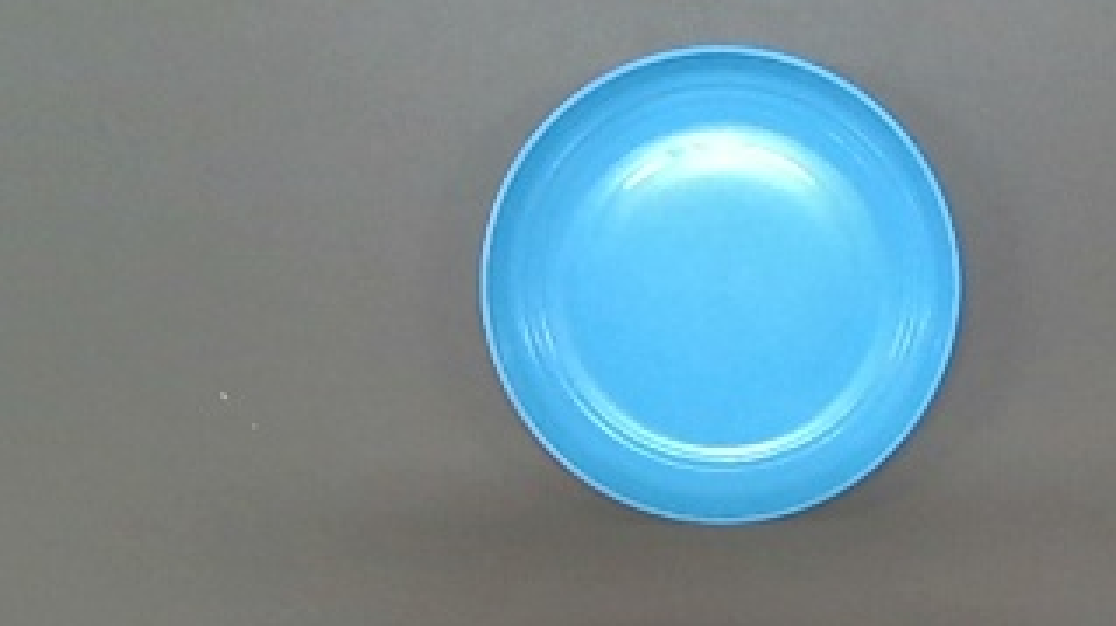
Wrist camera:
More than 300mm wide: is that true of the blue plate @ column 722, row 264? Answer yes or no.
no

